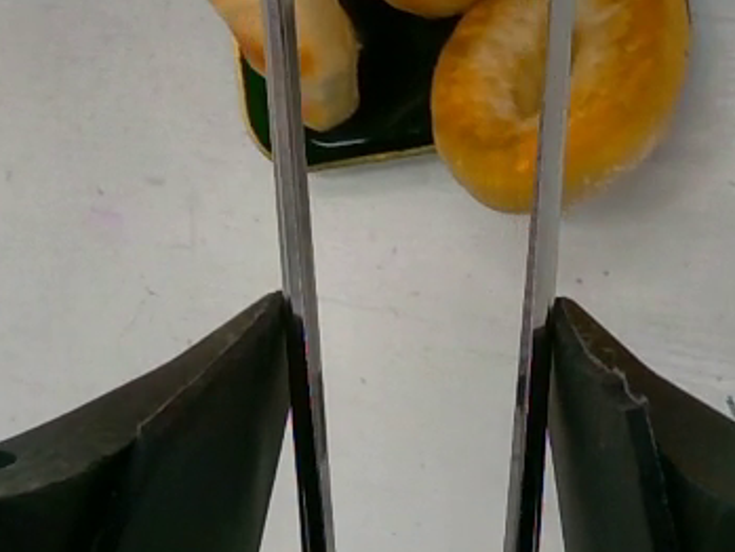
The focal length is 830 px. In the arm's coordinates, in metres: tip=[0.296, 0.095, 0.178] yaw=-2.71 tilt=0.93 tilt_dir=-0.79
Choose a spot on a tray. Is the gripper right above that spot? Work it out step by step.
Tray: pixel (390, 127)
Where the gripper would land: (630, 253)
Gap right in the image: about -0.095 m
Gap up in the image: about 0.048 m
Image right, in the arm's axes = (cos(yaw), sin(yaw)) = (cos(-2.71), sin(-2.71)) = (-0.908, -0.418)
Image up, in the arm's axes = (-sin(yaw), cos(yaw)) = (0.418, -0.908)
Move = gap right * image right + gap up * image up = -0.095 * (-0.908, -0.418) + 0.048 * (0.418, -0.908) = (0.106, -0.004) m
Goal = tip + move = (0.296, 0.095) + (0.106, -0.004) = (0.402, 0.091) m
Distance to move = sqrt(0.106^2 + (-0.004)^2) = 0.106 m
Lined up (within 0.02 m)? 0.106 >= 0.02, so no
